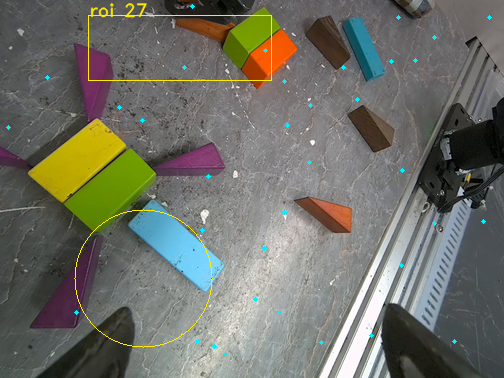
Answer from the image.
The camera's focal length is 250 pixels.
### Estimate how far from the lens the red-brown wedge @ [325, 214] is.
27.4cm.

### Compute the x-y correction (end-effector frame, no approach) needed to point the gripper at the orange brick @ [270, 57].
Right: 1.4cm, then up: 7.7cm.

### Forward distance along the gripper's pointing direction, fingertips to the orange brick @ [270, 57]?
24.3cm.

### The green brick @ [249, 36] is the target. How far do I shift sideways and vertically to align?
Left: 0.9cm, then up: 9.6cm.

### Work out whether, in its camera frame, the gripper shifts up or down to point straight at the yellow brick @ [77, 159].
Up.

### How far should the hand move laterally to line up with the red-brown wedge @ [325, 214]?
Right: 7.4cm.

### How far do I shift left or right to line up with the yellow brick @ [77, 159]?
Left: 13.5cm.

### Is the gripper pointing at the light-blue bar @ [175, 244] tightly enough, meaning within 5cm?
Nope.

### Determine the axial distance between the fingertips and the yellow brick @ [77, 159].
11.2cm.

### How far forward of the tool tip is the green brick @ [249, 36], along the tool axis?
24.6cm.

